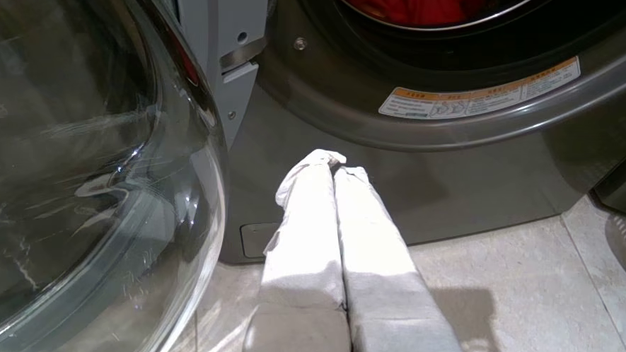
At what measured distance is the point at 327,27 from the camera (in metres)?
0.440

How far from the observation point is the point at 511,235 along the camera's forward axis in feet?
2.759

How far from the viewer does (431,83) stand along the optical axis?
0.530m

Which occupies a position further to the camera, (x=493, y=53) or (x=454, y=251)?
(x=454, y=251)

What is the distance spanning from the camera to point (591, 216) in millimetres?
875

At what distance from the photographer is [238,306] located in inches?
28.81

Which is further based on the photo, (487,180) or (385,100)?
(487,180)

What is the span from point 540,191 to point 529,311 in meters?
0.199

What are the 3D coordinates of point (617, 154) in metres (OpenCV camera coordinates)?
(0.446, -0.031, 0.701)

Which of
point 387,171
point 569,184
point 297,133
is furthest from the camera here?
point 569,184

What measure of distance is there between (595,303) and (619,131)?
30.7 centimetres

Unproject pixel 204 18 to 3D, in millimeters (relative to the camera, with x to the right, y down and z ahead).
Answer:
(-68, -97, 289)

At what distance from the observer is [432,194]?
2.198 feet

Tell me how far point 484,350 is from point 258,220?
1.347 feet

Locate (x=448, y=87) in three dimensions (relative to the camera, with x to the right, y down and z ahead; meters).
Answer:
(0.152, -0.100, 0.539)

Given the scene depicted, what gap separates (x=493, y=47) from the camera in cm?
56.1

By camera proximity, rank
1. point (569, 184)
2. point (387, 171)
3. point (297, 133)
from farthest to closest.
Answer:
point (569, 184) > point (387, 171) > point (297, 133)

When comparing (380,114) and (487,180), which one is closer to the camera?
(380,114)

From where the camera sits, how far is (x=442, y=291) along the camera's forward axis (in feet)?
2.521

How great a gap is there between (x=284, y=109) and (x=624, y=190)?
675mm

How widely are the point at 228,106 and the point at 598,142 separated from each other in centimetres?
54.7

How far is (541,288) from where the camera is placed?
78.5 cm

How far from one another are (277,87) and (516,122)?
310 millimetres
